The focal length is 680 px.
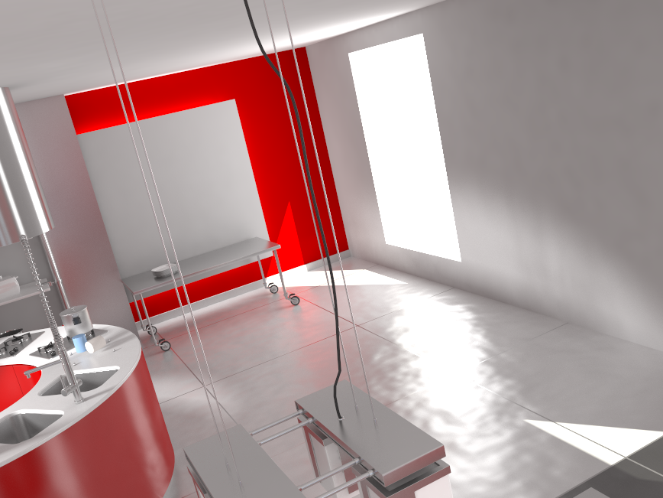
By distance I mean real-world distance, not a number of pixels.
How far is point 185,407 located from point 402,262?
3.08 meters

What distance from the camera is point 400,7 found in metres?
5.16

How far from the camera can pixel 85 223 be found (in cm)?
682

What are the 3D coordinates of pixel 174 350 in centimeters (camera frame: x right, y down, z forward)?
(-154, 100, 664)

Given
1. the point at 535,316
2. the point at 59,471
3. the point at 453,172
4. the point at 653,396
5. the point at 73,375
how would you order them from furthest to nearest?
the point at 453,172 → the point at 535,316 → the point at 653,396 → the point at 73,375 → the point at 59,471

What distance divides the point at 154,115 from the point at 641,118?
16.4ft

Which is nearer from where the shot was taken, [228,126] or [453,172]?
[453,172]

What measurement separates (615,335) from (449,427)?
61.9 inches

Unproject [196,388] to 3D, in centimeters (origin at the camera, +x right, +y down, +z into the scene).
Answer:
(-113, 116, 565)

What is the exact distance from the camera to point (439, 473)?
0.93 m

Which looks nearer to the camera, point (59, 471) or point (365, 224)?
point (59, 471)

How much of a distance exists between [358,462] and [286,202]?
7267mm

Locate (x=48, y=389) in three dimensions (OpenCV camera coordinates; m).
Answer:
(-1.65, 0.82, 3.93)

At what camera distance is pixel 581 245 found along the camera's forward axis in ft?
16.3

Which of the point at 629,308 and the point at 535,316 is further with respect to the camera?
the point at 535,316

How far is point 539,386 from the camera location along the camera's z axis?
4.47 meters

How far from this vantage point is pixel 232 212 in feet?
24.8

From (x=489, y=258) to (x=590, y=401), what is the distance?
6.72ft

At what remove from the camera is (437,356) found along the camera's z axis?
206 inches

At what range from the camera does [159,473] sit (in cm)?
399

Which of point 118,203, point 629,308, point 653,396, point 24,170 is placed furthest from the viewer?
point 118,203

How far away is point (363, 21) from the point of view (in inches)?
231

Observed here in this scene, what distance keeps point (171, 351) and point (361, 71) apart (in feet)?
11.5
